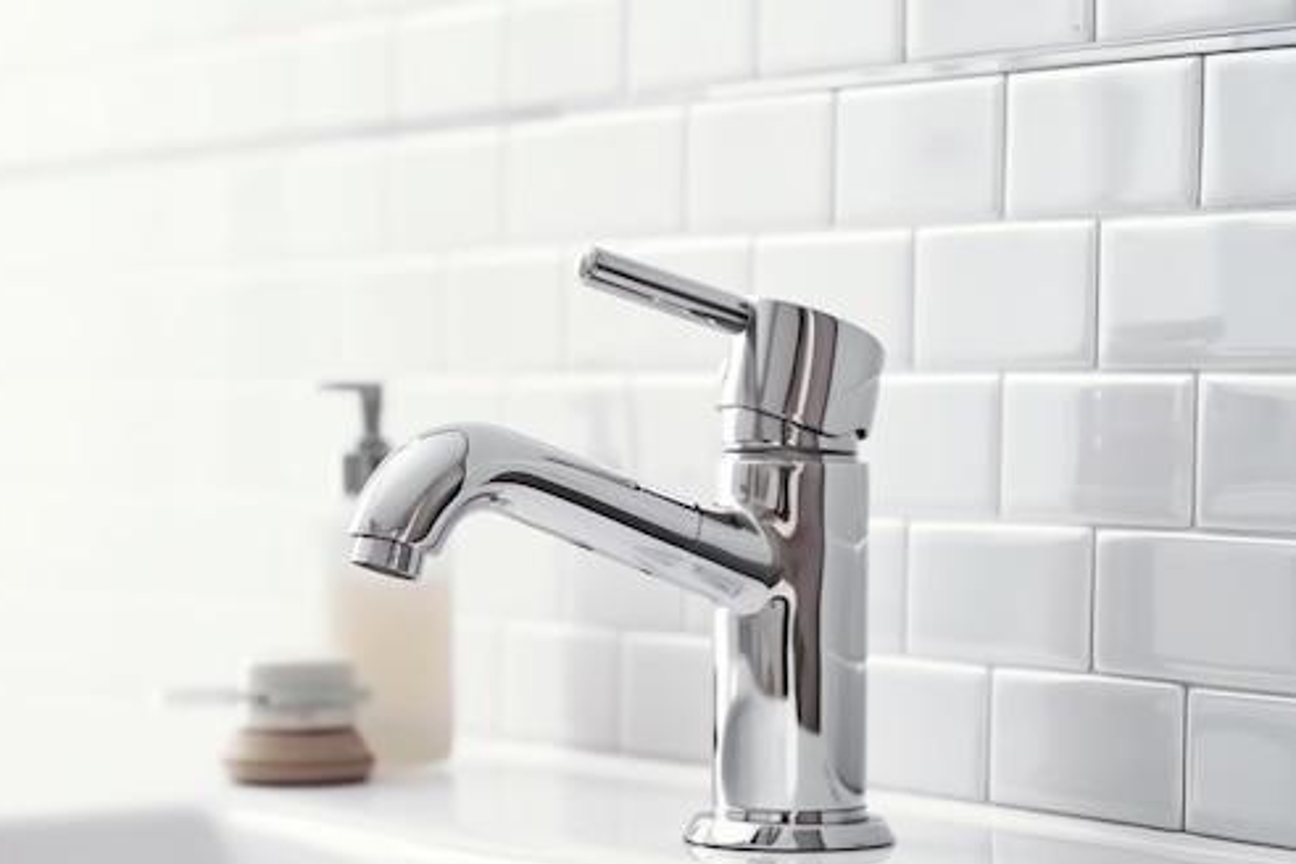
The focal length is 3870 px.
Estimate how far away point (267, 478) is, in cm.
137.3
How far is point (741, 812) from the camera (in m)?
1.030
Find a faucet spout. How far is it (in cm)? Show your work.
Location: (557, 509)
Opposite edges: (372, 478), (778, 557)
Span in pixels = sqrt((778 - 372)**2 + (557 - 478)**2) = 414 px
Real span ~ 10.6 cm
Distance = focal length * real span / span in pixels = 3870 * 10.6 / 414 = 99.1 cm
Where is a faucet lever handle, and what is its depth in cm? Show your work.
Location: (765, 359)
Opposite edges: (588, 251), (870, 422)
Span in pixels = sqrt((870 - 588)**2 + (422 - 251)**2) = 330 px
Real span ~ 8.6 cm
Distance = focal length * real span / span in pixels = 3870 * 8.6 / 330 = 100.9 cm
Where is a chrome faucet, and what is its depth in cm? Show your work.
Location: (709, 546)
Opposite edges: (583, 256), (889, 841)
Span in pixels = sqrt((889 - 583)**2 + (841 - 256)**2) = 660 px
Real span ~ 17.4 cm
Distance = focal length * real span / span in pixels = 3870 * 17.4 / 660 = 102.0 cm
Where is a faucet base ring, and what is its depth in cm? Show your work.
Location: (791, 831)
Opposite edges: (688, 831), (894, 836)
Span in pixels = sqrt((894 - 688)**2 + (836 - 831)**2) = 206 px
Real span ~ 5.5 cm
Distance = focal length * real span / span in pixels = 3870 * 5.5 / 206 = 103.3 cm
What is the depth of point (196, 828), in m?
1.153
